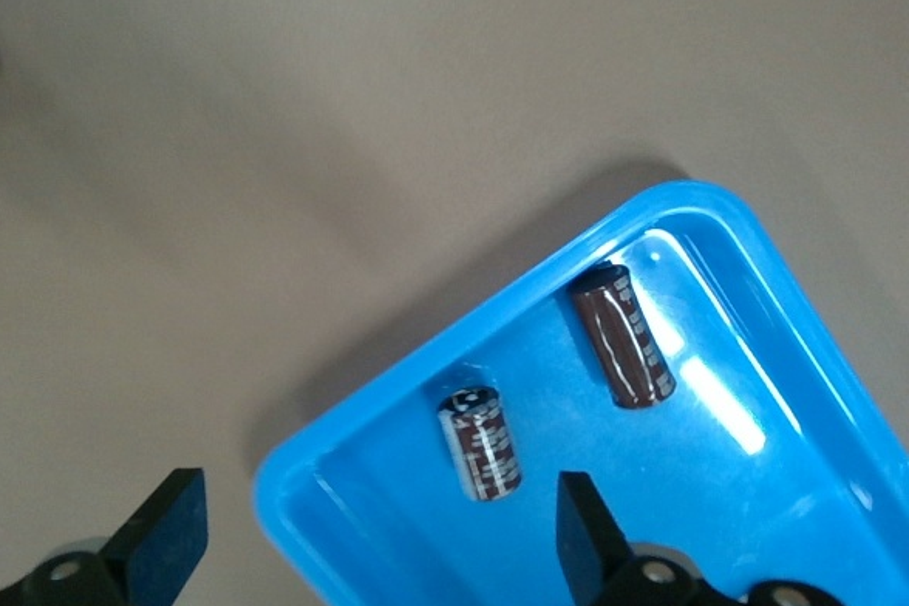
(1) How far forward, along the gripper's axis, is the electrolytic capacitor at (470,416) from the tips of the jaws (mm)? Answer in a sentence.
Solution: The approach depth from the fingertips to the electrolytic capacitor at (470,416) is about 102 mm.
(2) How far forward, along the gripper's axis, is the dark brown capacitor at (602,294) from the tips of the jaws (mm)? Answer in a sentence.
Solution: The approach depth from the fingertips to the dark brown capacitor at (602,294) is about 95 mm.
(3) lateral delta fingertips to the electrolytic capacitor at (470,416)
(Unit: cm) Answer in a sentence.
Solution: For the fingers to line up with the electrolytic capacitor at (470,416), the hand should shift 3.3 cm right.
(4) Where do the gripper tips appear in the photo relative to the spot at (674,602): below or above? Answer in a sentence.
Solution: The gripper tips appear above the spot at (674,602) in the photo.
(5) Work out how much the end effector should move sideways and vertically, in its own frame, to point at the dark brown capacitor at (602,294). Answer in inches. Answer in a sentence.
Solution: In the tool frame, pointing the fingers straight at the dark brown capacitor at (602,294) calls for a shift of 3.5 in right and 1.8 in up.
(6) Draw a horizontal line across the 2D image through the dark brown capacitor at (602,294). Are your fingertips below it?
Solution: Yes.
